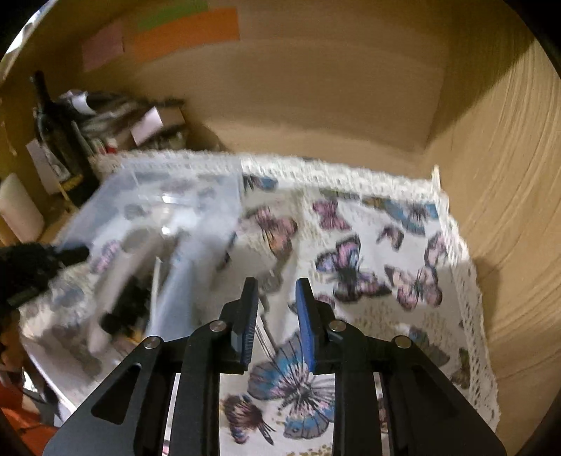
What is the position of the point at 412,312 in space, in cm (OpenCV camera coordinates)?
(13.8, 8.0, 17.6)

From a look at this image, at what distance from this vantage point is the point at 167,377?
0.058 m

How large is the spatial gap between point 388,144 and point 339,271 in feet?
0.811

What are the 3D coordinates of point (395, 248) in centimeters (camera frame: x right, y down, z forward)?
(14.1, 1.8, 22.6)

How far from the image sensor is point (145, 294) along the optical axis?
0.175 metres

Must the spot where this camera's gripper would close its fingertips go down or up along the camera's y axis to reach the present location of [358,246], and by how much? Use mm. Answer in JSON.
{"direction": "up", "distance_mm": 21}

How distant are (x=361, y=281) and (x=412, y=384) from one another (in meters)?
0.165

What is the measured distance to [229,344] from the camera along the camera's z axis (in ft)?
0.237

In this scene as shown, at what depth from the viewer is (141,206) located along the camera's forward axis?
0.895 feet

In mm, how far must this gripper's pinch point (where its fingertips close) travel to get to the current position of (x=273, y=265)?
88

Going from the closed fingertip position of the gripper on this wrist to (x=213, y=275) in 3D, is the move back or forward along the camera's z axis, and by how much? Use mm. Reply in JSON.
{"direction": "forward", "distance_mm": 79}

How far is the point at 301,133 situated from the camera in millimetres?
336

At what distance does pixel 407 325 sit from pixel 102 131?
0.501 metres

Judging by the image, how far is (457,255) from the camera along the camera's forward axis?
0.184 meters

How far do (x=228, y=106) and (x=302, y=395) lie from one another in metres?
0.403

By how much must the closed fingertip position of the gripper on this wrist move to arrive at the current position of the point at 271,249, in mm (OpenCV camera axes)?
(-5, -19, 100)

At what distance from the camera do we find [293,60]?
0.802 ft

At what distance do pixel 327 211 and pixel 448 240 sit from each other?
16.6 cm

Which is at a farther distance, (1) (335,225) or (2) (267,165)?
(2) (267,165)

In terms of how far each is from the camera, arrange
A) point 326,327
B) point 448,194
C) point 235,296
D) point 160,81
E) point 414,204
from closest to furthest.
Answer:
point 326,327 → point 235,296 → point 448,194 → point 414,204 → point 160,81

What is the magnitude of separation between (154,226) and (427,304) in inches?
13.24

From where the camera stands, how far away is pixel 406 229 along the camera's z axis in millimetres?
244

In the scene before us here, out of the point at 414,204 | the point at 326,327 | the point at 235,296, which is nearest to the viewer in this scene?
the point at 326,327

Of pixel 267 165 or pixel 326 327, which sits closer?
pixel 326 327

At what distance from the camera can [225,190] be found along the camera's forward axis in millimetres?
277

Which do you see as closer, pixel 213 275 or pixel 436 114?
pixel 213 275

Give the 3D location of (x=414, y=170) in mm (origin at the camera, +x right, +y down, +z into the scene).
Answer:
(255, -115, 324)
